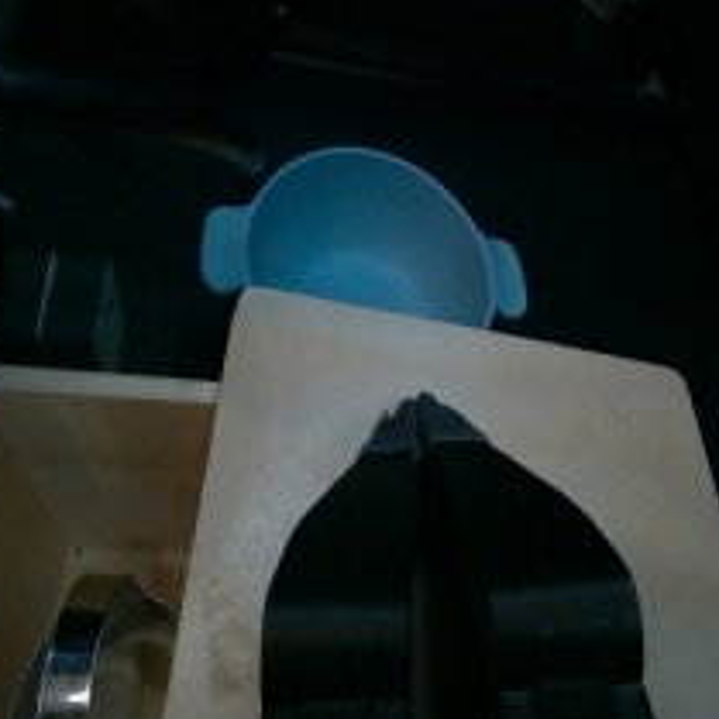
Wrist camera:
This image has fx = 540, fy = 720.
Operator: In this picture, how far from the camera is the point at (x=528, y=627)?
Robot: approx. 69 millimetres
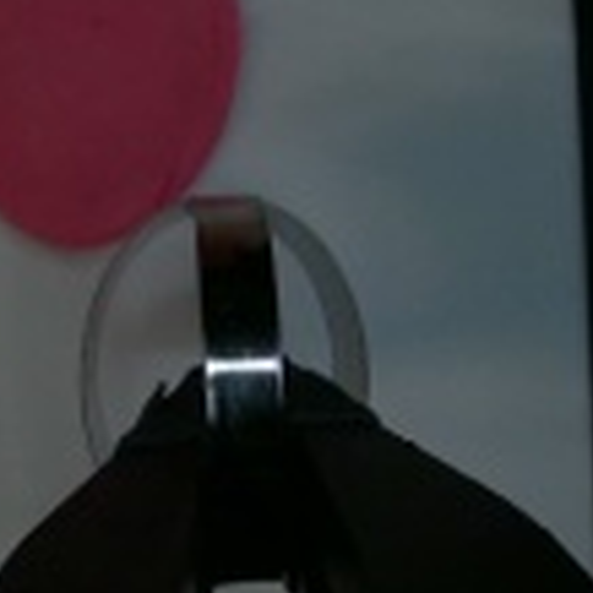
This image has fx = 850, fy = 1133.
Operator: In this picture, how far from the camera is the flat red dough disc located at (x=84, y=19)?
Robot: approx. 211 millimetres
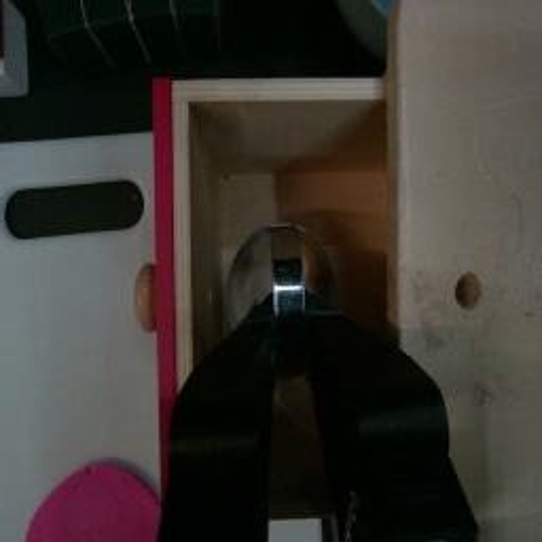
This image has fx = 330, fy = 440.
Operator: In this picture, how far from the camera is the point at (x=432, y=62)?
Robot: approx. 102 millimetres
